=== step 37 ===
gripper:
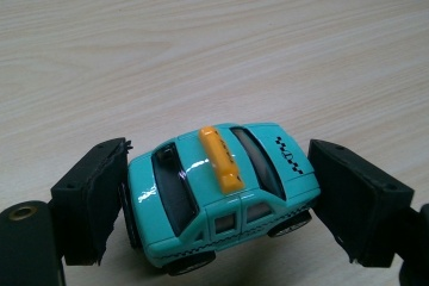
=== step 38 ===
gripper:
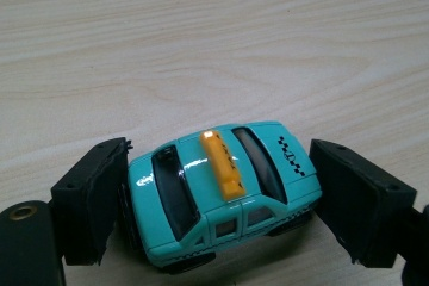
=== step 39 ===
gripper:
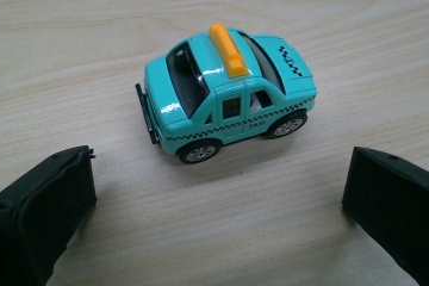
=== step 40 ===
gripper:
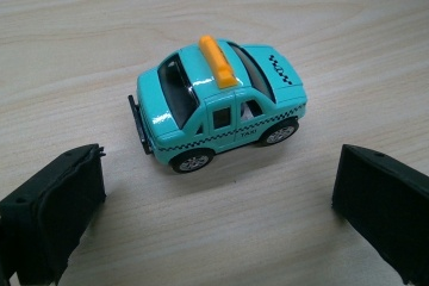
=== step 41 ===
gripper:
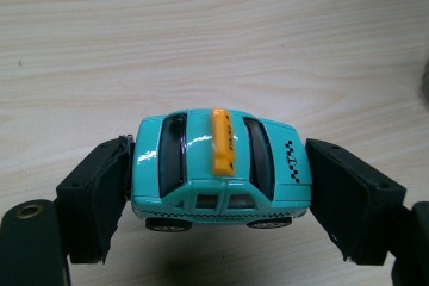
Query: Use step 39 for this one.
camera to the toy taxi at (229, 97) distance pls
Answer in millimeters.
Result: 82 millimeters.
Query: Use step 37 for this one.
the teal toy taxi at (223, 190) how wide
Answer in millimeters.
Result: 34 millimeters.
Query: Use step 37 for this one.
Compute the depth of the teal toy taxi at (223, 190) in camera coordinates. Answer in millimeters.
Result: 63 millimeters.
